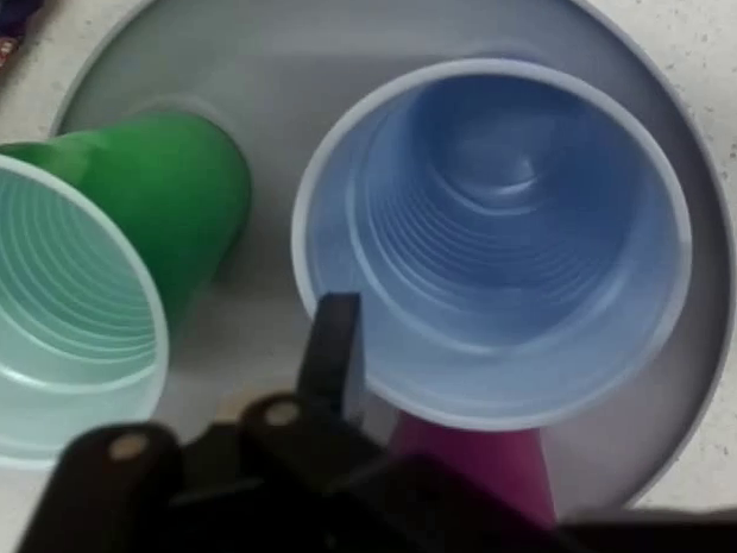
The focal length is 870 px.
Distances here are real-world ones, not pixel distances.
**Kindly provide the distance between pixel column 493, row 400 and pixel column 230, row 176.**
13.9cm

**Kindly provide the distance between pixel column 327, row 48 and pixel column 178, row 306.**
11.5cm

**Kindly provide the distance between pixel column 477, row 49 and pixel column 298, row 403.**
21.0cm

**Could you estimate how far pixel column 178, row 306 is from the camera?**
24.6cm

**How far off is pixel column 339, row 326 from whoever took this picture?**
14.7cm

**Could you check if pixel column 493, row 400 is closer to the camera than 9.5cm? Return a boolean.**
False

